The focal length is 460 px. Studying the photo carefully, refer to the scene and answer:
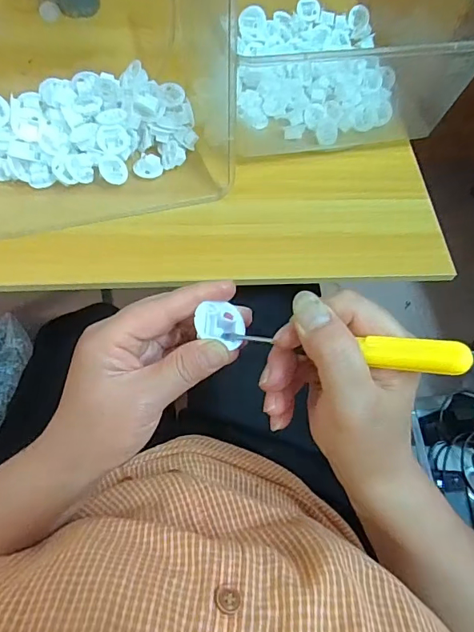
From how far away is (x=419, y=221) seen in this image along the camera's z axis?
20.88 inches

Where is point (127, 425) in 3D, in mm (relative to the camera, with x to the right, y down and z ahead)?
(-60, 60, 253)

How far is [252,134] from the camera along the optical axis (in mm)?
551

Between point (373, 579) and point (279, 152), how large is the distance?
1.516 ft

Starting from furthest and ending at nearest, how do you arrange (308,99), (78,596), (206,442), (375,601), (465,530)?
(308,99), (206,442), (465,530), (375,601), (78,596)

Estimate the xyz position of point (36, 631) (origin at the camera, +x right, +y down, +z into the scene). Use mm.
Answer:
(-86, 135, 196)

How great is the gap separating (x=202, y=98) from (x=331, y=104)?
174mm

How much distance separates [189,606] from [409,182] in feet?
1.688

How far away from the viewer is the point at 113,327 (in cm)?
25.8

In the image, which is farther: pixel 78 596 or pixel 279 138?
pixel 279 138

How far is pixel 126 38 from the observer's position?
0.661 metres

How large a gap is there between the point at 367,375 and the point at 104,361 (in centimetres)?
14.1

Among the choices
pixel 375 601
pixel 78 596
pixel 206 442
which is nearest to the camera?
pixel 78 596

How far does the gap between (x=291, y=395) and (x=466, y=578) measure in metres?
0.163

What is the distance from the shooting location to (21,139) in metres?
0.489

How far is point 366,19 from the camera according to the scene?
68.5 centimetres

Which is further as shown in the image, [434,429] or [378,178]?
[434,429]

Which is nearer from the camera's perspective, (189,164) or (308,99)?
(189,164)

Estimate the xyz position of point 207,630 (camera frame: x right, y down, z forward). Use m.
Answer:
(-0.013, 0.143, 0.208)

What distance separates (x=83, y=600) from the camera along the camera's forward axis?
0.684 ft

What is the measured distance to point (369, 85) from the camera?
2.046 feet

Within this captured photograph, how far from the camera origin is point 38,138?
0.496 meters

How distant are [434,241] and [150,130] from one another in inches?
13.62
